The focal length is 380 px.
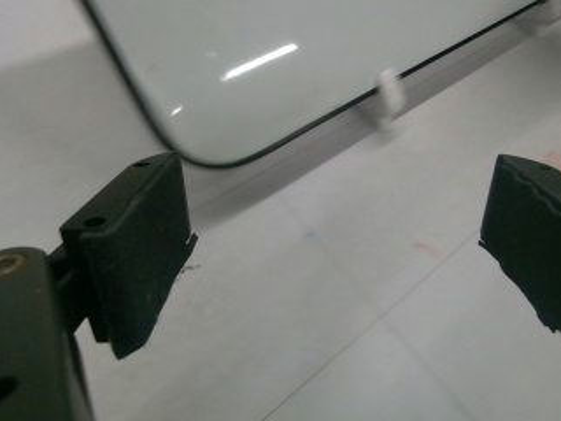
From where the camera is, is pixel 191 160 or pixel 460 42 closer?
pixel 191 160

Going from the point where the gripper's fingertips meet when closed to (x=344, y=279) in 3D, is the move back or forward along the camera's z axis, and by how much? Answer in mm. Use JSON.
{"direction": "forward", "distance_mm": 66}

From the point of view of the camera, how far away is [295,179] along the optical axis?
0.653ft

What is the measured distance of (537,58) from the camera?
0.855 ft

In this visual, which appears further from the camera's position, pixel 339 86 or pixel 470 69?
pixel 470 69

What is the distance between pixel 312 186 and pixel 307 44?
0.223ft

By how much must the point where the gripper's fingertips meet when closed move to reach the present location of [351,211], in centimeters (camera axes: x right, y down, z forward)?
(2.2, 0.5, 8.4)

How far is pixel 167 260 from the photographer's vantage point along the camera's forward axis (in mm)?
92

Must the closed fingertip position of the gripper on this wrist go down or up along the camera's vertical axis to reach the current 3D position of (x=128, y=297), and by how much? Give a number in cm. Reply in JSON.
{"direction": "down", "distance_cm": 2.1}

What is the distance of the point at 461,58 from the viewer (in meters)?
0.256

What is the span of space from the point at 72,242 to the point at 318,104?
0.135 meters

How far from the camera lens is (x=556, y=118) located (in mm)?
231

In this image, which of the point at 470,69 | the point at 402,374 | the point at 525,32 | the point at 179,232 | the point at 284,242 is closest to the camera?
the point at 179,232

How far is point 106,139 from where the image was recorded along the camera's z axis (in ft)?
0.682

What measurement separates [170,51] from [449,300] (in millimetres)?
158

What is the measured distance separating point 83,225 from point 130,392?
0.101 meters

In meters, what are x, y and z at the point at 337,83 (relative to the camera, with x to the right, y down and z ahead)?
(0.028, -0.062, 0.184)

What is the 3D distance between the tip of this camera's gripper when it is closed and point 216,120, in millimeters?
75

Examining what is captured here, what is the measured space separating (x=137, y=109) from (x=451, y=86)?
19.5cm

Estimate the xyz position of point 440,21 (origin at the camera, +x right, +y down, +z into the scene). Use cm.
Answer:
(9.1, -10.7, 20.8)

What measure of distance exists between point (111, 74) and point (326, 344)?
0.640 ft

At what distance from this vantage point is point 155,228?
87mm

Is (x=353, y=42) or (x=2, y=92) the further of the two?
(x=2, y=92)

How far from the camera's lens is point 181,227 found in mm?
101

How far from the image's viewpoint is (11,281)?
0.218ft

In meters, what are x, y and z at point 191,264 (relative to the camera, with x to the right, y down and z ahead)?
(-0.039, 0.024, 0.175)

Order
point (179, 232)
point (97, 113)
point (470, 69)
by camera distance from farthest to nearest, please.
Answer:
1. point (470, 69)
2. point (97, 113)
3. point (179, 232)
